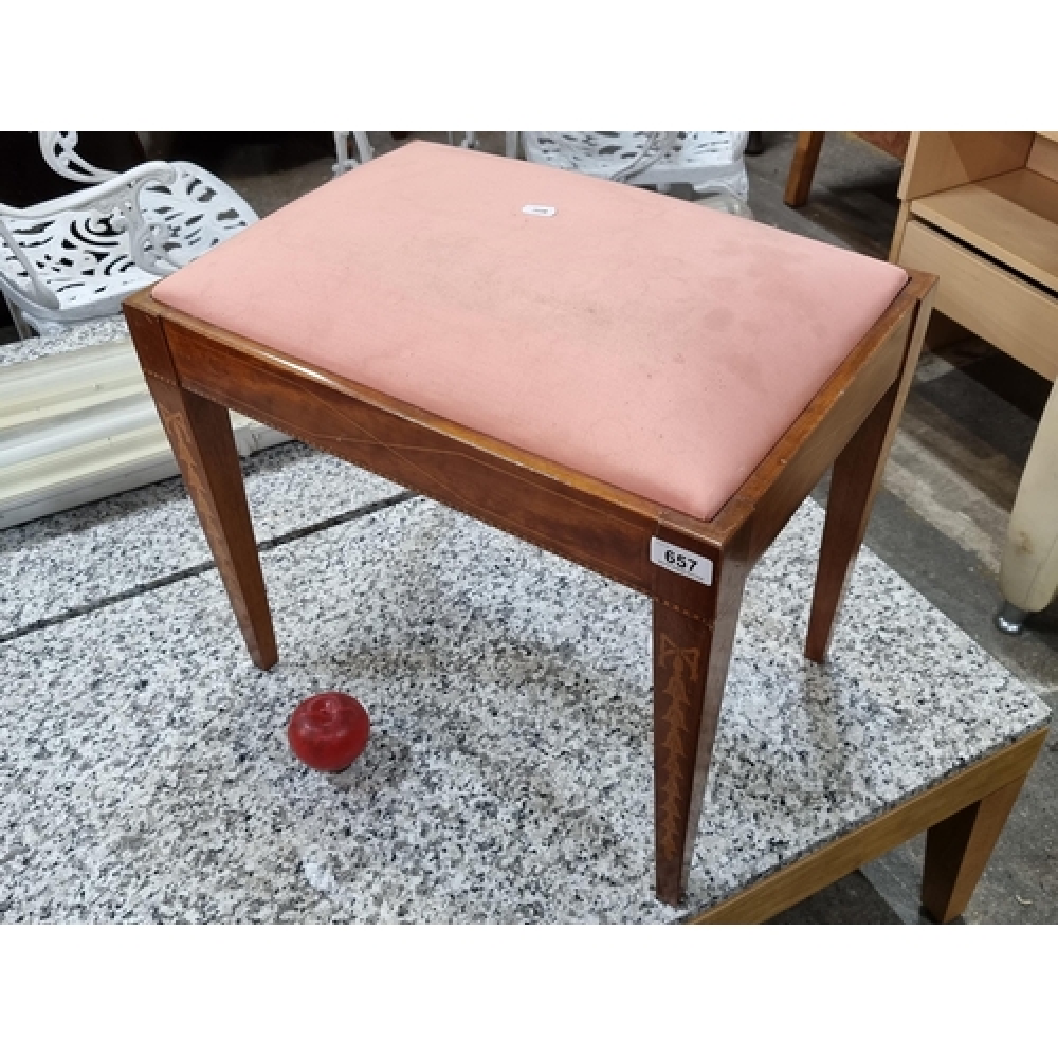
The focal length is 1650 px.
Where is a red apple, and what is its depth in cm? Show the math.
Pixel: (329, 731)
Edge pixels: (293, 750), (367, 712)
Size in pixels = sqrt((367 - 293)^2 + (750 - 712)^2) = 83 px
Actual size ≈ 7.0 cm
Distance = focal length * actual size / size in pixels = 1650 * 7.0 / 83 = 139.2 cm
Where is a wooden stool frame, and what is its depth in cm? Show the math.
Pixel: (551, 504)
Edge pixels: (163, 422), (849, 568)
Size in pixels = sqrt((849 - 163)^2 + (568 - 422)^2) = 701 px
Actual size ≈ 49.3 cm
Distance = focal length * actual size / size in pixels = 1650 * 49.3 / 701 = 116.0 cm
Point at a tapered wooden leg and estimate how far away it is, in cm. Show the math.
Pixel: (860, 491)
Edge pixels: (805, 652), (932, 288)
Size in pixels = sqrt((932 - 805)^2 + (652 - 288)^2) = 386 px
Actual size ≈ 31.6 cm
Distance = focal length * actual size / size in pixels = 1650 * 31.6 / 386 = 135.1 cm
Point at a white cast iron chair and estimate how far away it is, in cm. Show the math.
Pixel: (646, 157)
Edge pixels: (506, 144), (743, 166)
Size in pixels = sqrt((743 - 506)^2 + (166 - 144)^2) = 238 px
Actual size ≈ 34.4 cm
Distance = focal length * actual size / size in pixels = 1650 * 34.4 / 238 = 238.5 cm
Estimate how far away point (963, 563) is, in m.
1.99
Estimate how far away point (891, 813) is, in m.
1.38
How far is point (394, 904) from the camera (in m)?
1.32
